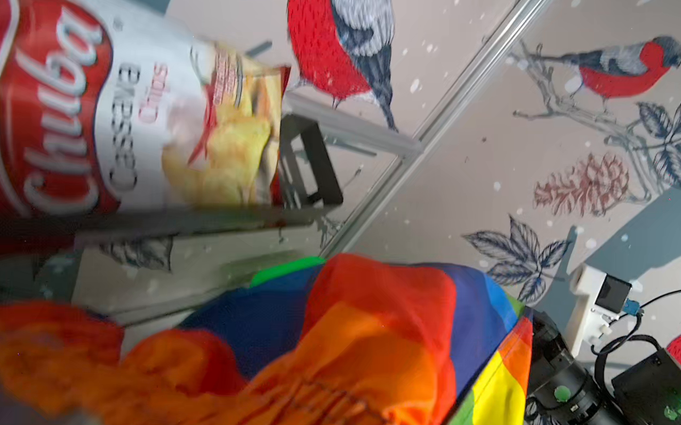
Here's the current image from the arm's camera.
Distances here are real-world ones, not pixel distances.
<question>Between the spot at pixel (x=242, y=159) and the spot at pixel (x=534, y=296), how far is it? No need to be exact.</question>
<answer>about 25 in</answer>
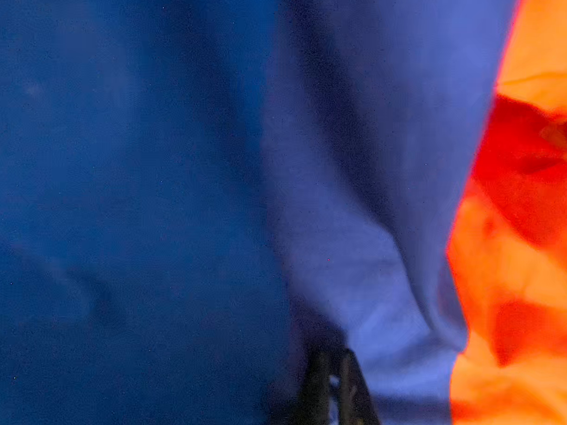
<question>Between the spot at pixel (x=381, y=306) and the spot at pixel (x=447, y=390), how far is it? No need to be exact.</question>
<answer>about 2 in</answer>
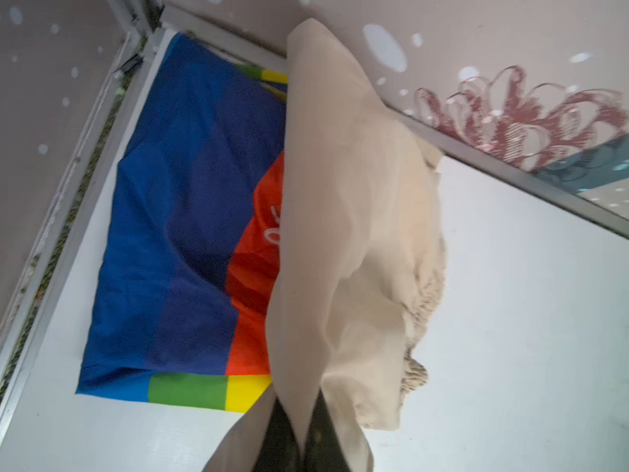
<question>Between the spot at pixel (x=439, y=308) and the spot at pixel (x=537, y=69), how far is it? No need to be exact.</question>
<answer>about 10 in</answer>
